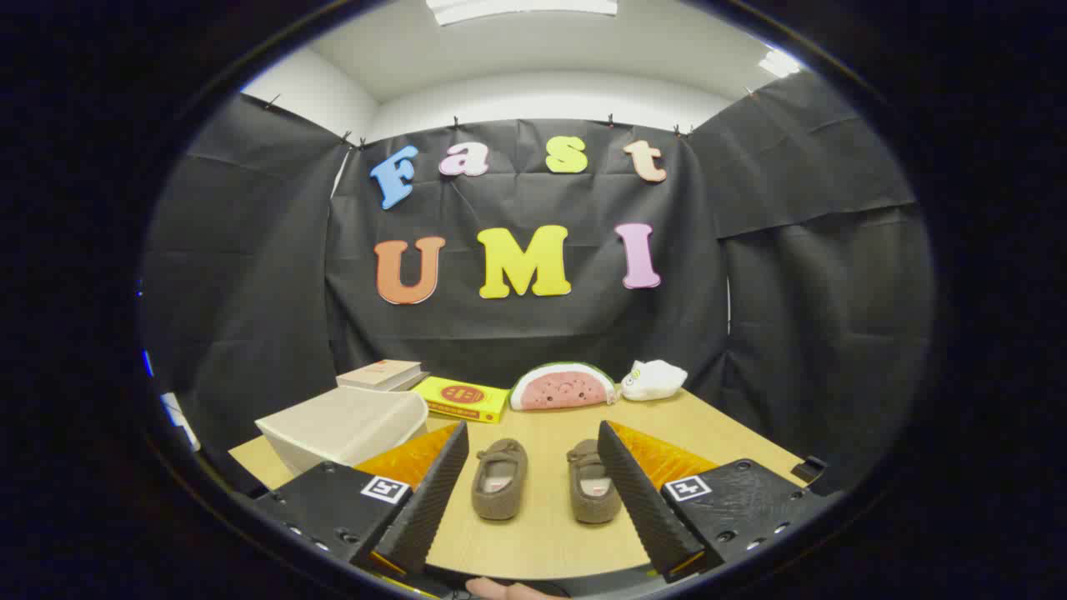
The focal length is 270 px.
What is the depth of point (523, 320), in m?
1.04
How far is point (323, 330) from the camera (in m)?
0.92
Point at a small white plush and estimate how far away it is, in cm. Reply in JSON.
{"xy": [653, 380], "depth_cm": 68.3}
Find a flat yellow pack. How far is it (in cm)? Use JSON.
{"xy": [461, 398], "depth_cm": 67.2}
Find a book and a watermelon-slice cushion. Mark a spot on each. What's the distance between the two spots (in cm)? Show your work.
Book: pixel (383, 374), depth ≈ 68.2 cm
Watermelon-slice cushion: pixel (563, 387), depth ≈ 69.9 cm
Offset in the image plane ≈ 53.5 cm
Depth offset = 69.9 − 68.2 = 1.7 cm
Straight-line distance = √(offset in the image plane² + depth offset²) = √(53.5² + 1.7²) = 53.5 cm
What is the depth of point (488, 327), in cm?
103.5
